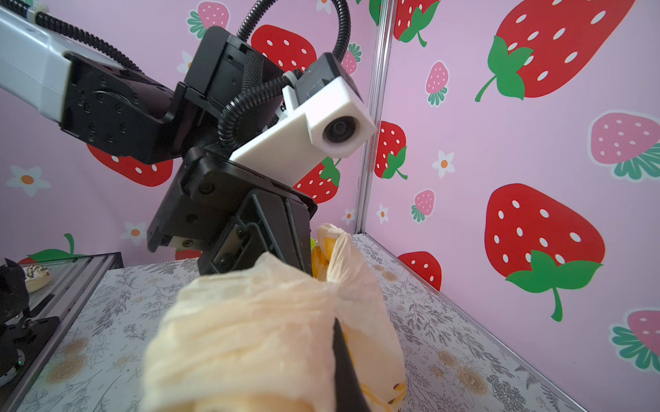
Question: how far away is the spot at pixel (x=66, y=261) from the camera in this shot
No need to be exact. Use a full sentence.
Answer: In camera coordinates, the spot at pixel (x=66, y=261) has a depth of 0.55 m.

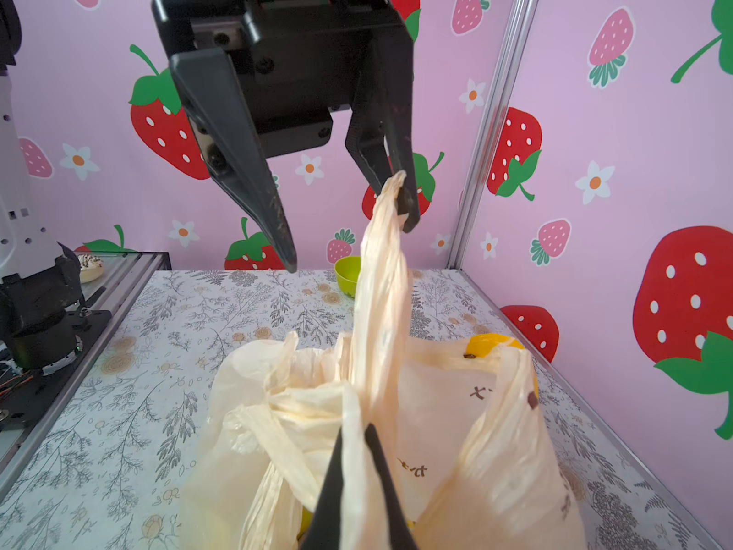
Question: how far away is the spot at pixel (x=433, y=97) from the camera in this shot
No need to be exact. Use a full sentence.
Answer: In camera coordinates, the spot at pixel (x=433, y=97) has a depth of 0.67 m.

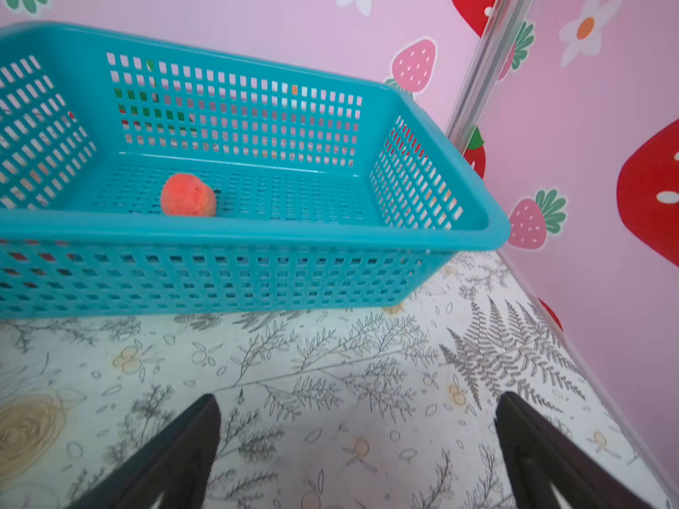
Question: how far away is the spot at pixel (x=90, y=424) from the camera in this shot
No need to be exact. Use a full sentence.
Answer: In camera coordinates, the spot at pixel (x=90, y=424) has a depth of 0.16 m.

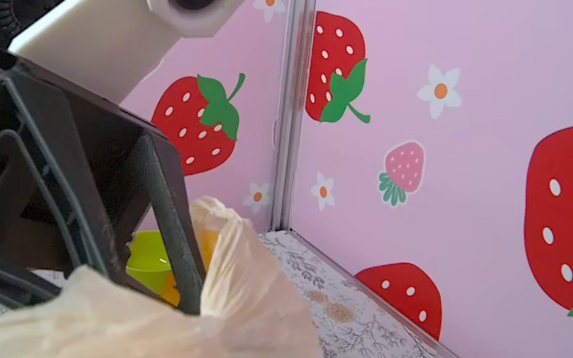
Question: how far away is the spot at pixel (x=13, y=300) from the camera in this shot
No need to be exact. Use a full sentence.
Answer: In camera coordinates, the spot at pixel (x=13, y=300) has a depth of 0.12 m.

